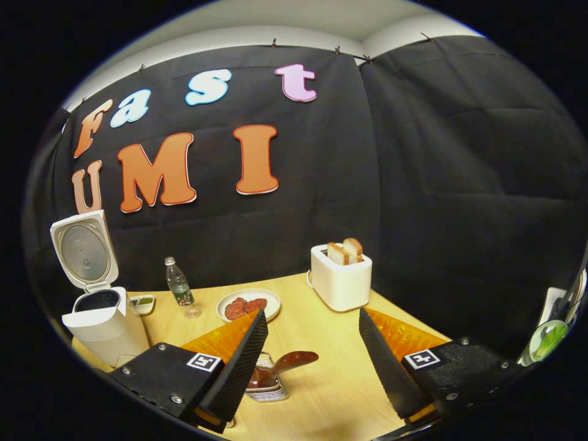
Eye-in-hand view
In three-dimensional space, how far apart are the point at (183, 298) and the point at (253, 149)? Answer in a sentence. That's roughly 0.627 m.
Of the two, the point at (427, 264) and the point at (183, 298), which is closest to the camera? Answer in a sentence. The point at (183, 298) is closest.
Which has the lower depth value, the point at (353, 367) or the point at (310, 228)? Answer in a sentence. That's the point at (353, 367).
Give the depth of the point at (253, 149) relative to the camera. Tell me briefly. About 0.690 m.
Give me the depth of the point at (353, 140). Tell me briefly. Maybe 0.779 m.
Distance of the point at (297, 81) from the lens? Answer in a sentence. The depth is 0.657 m.
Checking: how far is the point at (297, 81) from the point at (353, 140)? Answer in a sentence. That's roughly 0.407 m.
